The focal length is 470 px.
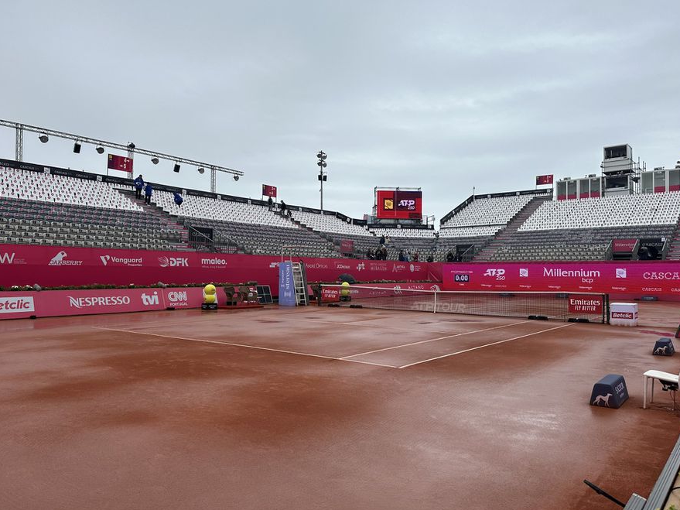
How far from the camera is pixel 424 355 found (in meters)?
11.5

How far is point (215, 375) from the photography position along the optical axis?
9112 millimetres

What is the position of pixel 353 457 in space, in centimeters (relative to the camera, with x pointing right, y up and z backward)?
(15, -226, -520)

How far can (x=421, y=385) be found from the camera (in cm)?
843

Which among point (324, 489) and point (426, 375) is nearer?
point (324, 489)

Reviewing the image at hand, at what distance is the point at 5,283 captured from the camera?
833 inches

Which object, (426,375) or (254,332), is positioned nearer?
(426,375)

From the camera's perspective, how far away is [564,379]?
9.21 m

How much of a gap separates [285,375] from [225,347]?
159 inches

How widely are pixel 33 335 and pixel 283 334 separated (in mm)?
7813

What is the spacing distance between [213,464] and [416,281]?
4072 centimetres

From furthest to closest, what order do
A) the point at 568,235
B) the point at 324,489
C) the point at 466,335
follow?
1. the point at 568,235
2. the point at 466,335
3. the point at 324,489

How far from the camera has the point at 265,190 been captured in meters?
59.7

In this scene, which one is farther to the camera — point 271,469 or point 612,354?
point 612,354

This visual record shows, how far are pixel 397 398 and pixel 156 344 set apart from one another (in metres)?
8.08

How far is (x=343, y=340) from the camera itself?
14018mm

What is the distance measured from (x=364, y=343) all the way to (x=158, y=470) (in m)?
8.89

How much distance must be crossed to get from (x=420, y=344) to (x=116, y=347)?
832 cm

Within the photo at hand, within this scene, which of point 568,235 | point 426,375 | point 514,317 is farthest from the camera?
point 568,235

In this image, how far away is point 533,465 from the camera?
5090 mm

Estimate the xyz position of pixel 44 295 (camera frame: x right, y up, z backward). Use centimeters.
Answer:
(-1308, -178, -2040)

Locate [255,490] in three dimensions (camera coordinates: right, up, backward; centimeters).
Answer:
(-79, -221, -438)

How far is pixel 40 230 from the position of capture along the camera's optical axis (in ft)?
87.5
